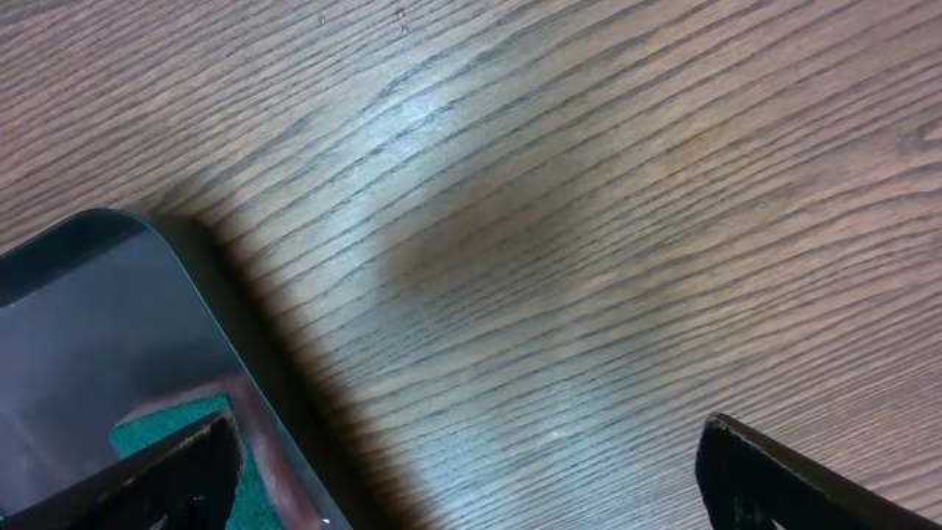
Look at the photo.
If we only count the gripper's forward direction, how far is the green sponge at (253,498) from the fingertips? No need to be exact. 8 cm
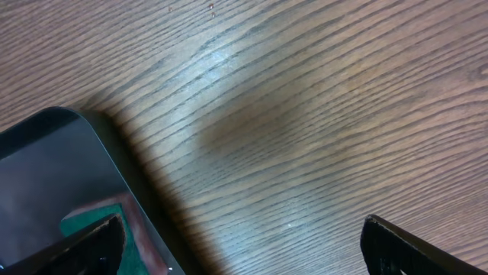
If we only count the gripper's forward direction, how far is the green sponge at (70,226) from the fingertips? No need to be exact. 9 cm
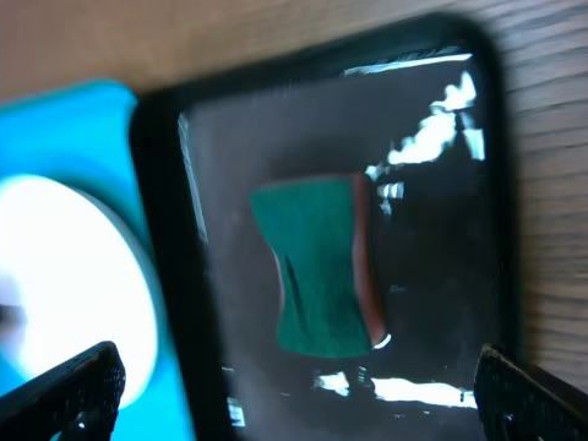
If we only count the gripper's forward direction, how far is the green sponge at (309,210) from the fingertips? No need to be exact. 11 cm
